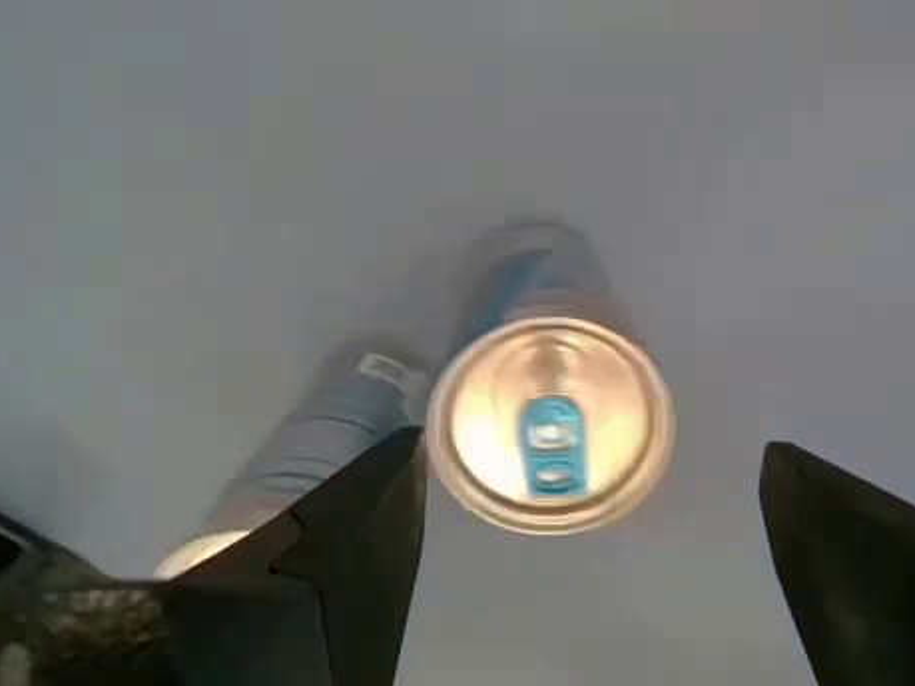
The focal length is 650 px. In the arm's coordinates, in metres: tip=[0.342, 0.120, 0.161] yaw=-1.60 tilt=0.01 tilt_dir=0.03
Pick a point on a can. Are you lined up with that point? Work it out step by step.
Can: at (551, 405)
Where the gripper would land: (586, 381)
Gap right in the picture ≈ -0.008 m
Gap up in the picture ≈ -0.005 m
Picture right, in the arm's axes = (cos(yaw), sin(yaw)) = (cos(-1.60), sin(-1.60)) = (-0.029, -1.000)
Picture up, in the arm's axes = (-sin(yaw), cos(yaw)) = (1.000, -0.029)
Move = gap right · picture right + gap up · picture up = -0.008 · (-0.029, -1.000) + (-0.005) · (1.000, -0.029) = (-0.005, 0.008) m
New position = tip + move = (0.342, 0.120) + (-0.005, 0.008) = (0.337, 0.128) m
Length of the move = √((-0.005)² + 0.008²) = 0.009 m
Lined up (within 0.02 m)? 0.009 < 0.02, so yes
